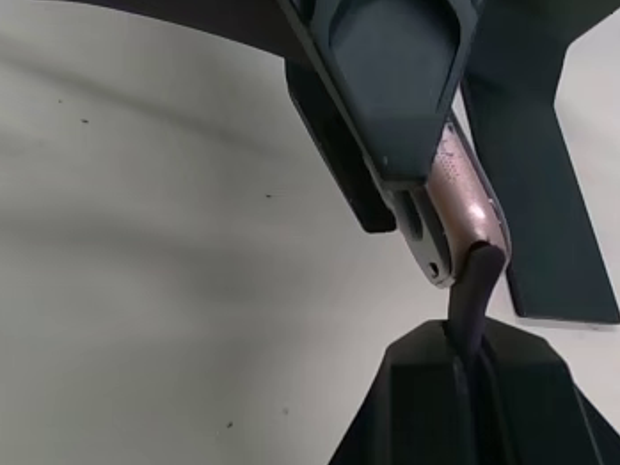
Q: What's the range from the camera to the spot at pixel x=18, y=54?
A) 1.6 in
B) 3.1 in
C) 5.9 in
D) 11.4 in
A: C)
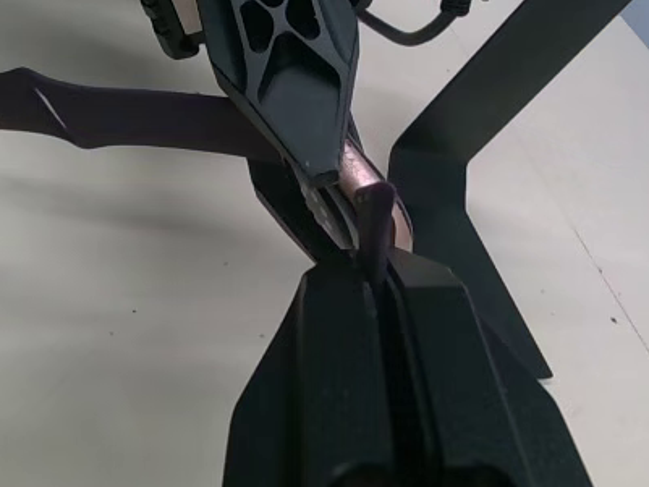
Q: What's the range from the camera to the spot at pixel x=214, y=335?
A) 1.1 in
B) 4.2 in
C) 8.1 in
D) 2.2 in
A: C)
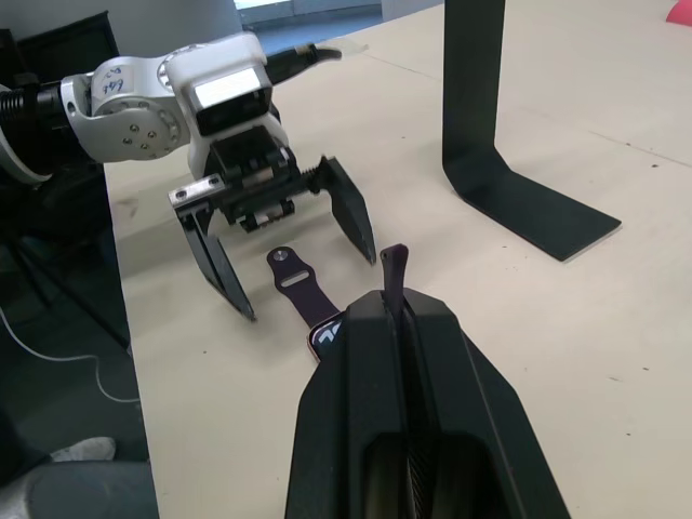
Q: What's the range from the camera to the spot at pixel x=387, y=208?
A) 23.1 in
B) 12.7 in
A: B)
